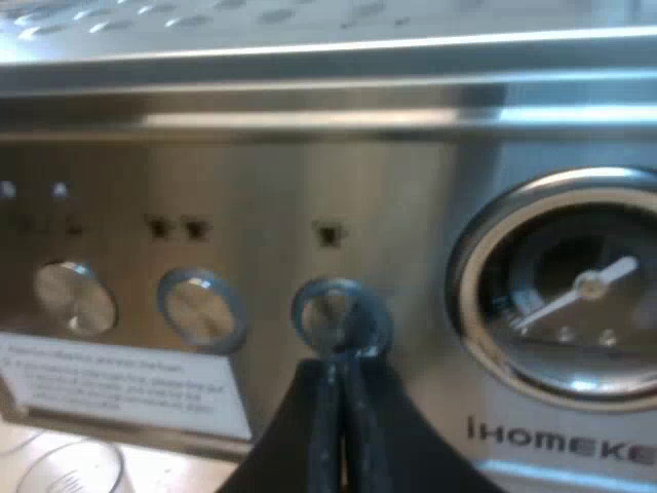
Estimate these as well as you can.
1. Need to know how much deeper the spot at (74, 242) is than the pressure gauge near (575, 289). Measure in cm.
2.5cm.
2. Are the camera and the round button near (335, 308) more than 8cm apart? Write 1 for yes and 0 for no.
1
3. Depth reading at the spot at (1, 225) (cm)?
13.3cm.
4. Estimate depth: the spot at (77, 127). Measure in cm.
11.5cm.
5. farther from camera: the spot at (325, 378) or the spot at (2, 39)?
The spot at (2, 39).
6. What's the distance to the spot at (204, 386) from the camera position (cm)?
14.1cm.
